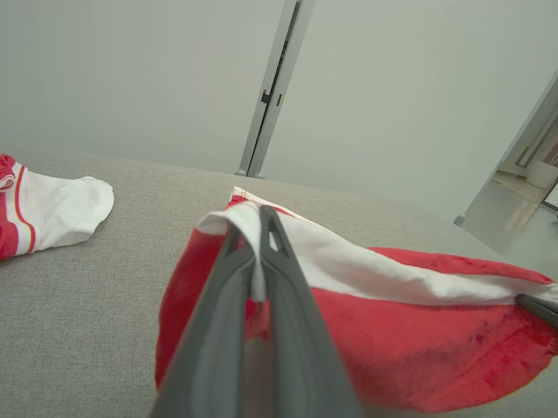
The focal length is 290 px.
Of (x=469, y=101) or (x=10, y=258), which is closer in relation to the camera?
(x=10, y=258)

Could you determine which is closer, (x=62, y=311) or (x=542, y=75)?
(x=62, y=311)

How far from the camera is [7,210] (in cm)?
23.9

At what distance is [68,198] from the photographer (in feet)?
0.913

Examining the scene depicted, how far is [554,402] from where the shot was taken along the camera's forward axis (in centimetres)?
33.8

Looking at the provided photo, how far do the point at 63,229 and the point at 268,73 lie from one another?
0.703 metres

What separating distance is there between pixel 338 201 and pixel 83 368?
49.5 centimetres

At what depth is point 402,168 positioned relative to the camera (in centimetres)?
112.1

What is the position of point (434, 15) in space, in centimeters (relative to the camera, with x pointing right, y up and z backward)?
(45.7, 57.1, -84.5)

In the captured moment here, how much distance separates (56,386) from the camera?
16.9 cm

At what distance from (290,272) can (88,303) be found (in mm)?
221

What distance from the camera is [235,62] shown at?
29.31 inches

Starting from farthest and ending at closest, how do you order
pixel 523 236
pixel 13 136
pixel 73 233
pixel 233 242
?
pixel 523 236 → pixel 13 136 → pixel 73 233 → pixel 233 242

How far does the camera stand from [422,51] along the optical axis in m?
0.896

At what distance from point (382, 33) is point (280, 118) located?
0.375 m

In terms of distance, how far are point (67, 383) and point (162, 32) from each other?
746 mm

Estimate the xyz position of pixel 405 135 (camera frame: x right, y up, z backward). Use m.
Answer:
(0.444, 0.262, -1.043)

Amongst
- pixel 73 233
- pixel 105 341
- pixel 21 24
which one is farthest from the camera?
pixel 21 24

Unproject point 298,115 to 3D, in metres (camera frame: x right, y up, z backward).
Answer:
(0.060, 0.291, -0.884)

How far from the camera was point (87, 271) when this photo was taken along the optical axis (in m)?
0.240

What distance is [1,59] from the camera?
0.559 m

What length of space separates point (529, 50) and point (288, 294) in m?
1.388

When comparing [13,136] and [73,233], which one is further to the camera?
[13,136]
